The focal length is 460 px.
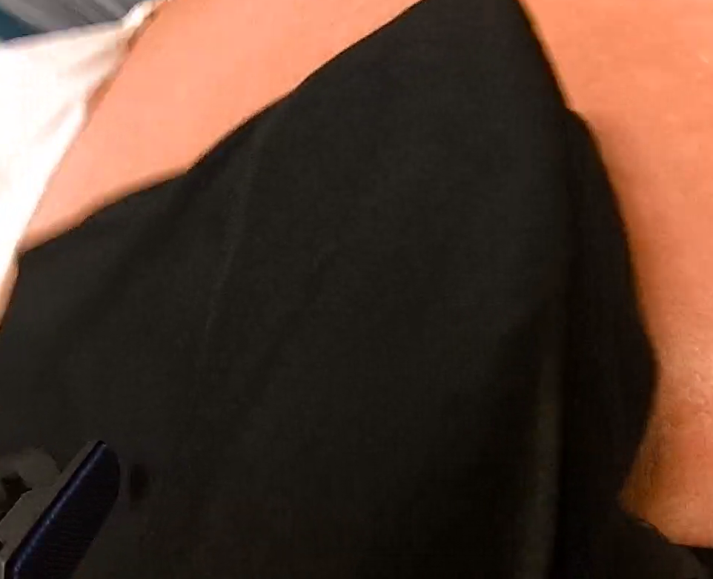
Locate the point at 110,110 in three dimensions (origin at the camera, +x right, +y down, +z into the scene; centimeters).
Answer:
(-40.1, -30.5, 64.3)

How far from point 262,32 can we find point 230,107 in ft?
0.363

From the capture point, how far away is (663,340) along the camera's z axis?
88 millimetres

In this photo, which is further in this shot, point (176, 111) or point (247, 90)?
point (176, 111)

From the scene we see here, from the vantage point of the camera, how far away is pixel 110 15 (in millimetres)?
1679

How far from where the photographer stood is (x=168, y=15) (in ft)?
2.809

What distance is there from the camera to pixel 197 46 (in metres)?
0.493

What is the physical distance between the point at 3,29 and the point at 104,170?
2.130 meters

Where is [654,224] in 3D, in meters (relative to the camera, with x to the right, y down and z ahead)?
(0.079, -0.017, 0.101)

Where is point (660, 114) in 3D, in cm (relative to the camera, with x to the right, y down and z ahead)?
(9.6, -5.4, 11.2)

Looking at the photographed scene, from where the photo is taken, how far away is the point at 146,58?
0.709 metres

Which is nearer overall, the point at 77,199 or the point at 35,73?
the point at 77,199

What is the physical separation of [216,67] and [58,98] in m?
0.747

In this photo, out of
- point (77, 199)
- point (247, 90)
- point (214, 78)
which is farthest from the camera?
point (77, 199)

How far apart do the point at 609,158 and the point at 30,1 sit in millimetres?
2570

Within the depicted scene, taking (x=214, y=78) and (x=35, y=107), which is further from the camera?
(x=35, y=107)

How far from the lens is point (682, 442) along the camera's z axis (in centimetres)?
7.6

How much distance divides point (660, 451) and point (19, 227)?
0.940 metres

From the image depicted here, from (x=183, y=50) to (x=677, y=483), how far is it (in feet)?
2.174

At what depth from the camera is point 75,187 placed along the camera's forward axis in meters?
0.539

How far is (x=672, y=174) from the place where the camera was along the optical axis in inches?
4.05

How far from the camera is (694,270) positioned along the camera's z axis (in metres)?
0.090

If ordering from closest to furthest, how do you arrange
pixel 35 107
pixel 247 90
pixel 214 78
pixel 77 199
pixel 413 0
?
pixel 413 0 < pixel 247 90 < pixel 214 78 < pixel 77 199 < pixel 35 107
